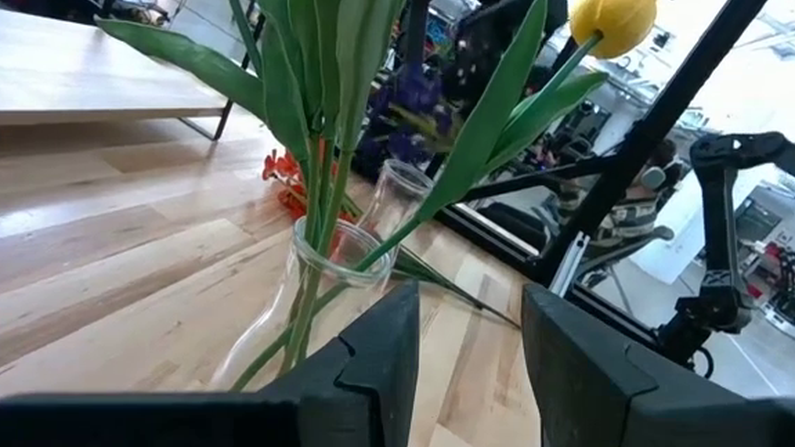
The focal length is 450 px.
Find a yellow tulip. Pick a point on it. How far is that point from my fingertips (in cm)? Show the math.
Where the fingertips would meet: pixel (477, 306), depth ≈ 11.0 cm
Yellow tulip: pixel (615, 11), depth ≈ 18.7 cm
Forward = object depth - fingertip depth = 18.7 - 11.0 = 7.7 cm
Right of the fingertips ≈ 6.6 cm
Down from the fingertips ≈ -11.0 cm
Total distance = √(forward² + right² + down²) = √(7.7² + 6.6² + (-11.0)²) = 15.0 cm
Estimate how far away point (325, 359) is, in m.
0.067
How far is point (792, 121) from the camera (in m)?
3.906
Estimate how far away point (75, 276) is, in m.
0.289
